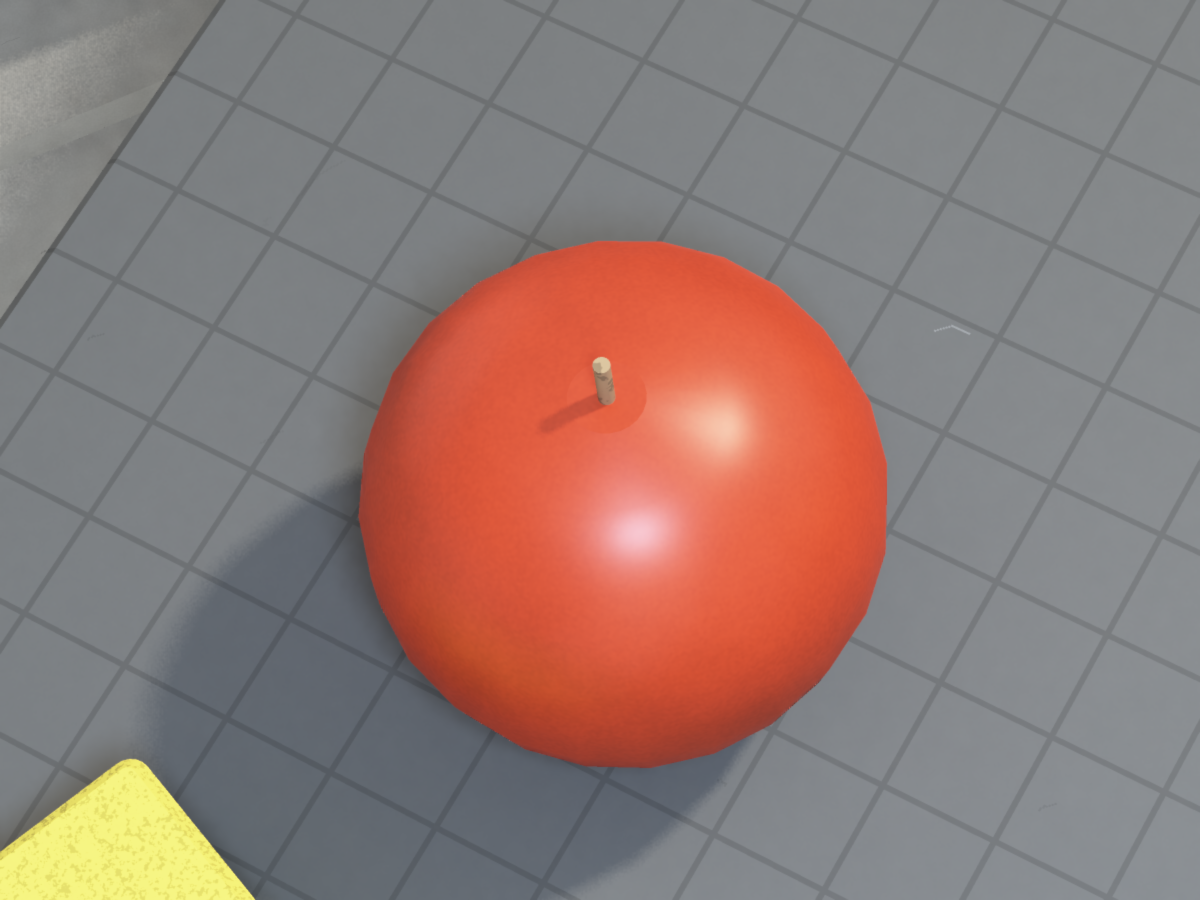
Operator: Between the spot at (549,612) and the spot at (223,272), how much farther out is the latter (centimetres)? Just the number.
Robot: 9.7
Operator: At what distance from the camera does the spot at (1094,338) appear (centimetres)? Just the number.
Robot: 61.7
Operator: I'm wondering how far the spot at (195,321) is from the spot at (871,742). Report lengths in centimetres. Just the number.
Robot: 13.4
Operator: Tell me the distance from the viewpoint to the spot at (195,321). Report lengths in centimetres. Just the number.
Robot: 63.0
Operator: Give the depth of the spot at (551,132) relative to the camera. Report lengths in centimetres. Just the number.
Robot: 64.1
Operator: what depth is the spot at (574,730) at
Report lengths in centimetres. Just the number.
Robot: 54.9
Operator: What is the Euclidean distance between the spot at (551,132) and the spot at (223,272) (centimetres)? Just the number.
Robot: 6.0
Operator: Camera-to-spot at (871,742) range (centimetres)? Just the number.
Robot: 59.0
